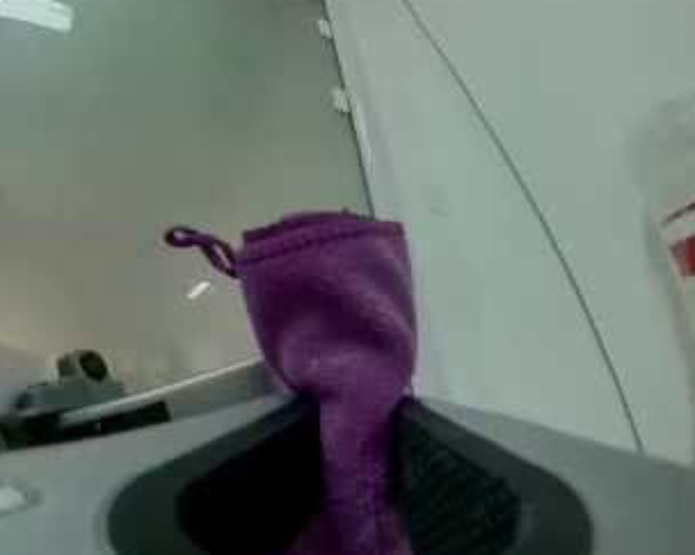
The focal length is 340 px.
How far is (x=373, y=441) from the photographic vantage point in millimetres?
106

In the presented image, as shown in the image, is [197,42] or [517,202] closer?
[197,42]

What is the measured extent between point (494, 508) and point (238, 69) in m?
0.92

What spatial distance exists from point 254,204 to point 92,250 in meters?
0.31

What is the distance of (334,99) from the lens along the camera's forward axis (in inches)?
35.04

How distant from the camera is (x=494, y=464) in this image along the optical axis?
0.218ft

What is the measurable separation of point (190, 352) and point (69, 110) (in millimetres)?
495

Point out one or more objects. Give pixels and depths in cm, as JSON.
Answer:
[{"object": "cloth", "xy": [341, 323], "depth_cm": 11.0}]

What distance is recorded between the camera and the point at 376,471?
0.345ft

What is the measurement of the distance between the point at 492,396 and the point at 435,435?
3.047 feet

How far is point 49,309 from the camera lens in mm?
430

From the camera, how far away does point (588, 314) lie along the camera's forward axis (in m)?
0.70

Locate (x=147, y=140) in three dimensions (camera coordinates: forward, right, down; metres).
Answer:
(0.572, -0.385, -0.249)

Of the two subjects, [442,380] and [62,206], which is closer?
[62,206]

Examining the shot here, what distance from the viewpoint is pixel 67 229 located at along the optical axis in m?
0.47

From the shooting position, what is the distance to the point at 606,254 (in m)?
0.67

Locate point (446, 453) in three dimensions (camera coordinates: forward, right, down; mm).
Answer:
(80, 24, 43)

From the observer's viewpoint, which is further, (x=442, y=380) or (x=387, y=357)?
(x=442, y=380)
